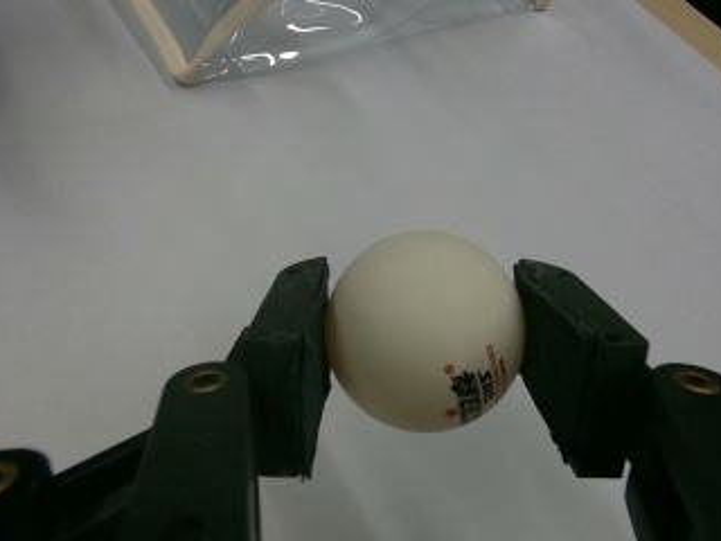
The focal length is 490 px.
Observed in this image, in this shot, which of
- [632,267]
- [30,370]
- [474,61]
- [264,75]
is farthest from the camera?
[474,61]

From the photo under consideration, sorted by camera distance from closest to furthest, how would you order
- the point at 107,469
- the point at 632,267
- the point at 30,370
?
the point at 107,469
the point at 30,370
the point at 632,267

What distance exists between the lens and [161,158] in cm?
21.3

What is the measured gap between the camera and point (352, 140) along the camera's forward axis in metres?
0.236

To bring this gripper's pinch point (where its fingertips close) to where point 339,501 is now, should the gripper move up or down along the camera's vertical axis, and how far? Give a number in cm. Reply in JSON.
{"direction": "down", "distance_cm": 6.7}

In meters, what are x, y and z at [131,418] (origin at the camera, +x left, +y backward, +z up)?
(0.073, -0.159, -0.047)

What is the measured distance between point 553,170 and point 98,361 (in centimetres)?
21.9

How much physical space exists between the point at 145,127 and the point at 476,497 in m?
0.202

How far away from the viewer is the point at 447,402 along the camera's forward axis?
6.9cm

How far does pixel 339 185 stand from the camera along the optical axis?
0.220 m

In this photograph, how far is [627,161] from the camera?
0.259 m

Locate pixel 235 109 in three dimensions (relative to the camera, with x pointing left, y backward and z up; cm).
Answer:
(5.9, -23.5, 7.7)

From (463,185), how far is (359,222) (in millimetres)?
57

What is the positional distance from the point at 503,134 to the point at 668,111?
118mm

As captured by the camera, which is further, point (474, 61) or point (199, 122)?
point (474, 61)

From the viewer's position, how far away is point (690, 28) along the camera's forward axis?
1.246 ft

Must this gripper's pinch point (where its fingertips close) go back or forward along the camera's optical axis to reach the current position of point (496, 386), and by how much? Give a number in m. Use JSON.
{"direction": "back", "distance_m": 0.040}

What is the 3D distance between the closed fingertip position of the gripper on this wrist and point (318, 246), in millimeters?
97

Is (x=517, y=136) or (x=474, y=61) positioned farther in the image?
(x=474, y=61)

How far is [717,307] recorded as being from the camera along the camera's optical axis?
0.712ft

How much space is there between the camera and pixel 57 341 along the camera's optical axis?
0.168 metres

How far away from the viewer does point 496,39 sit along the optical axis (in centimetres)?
29.7

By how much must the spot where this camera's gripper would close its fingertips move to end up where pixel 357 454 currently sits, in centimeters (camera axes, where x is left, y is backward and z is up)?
(1.5, -5.1, -5.5)

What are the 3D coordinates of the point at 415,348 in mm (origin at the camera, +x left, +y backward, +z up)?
(-8, -69, -11)

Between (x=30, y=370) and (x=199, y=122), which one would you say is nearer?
(x=30, y=370)

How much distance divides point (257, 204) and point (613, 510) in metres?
0.177

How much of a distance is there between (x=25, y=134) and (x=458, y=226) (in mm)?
188
